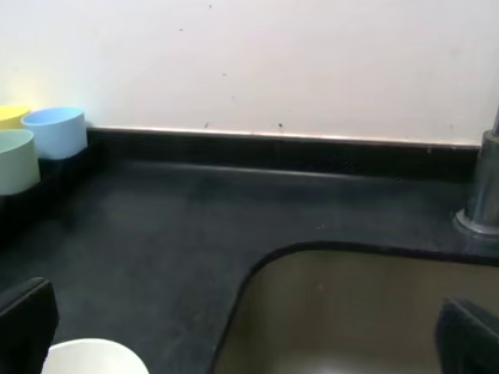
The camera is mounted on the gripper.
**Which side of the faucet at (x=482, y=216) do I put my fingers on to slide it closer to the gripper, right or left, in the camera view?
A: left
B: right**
B

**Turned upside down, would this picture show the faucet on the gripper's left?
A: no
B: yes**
B

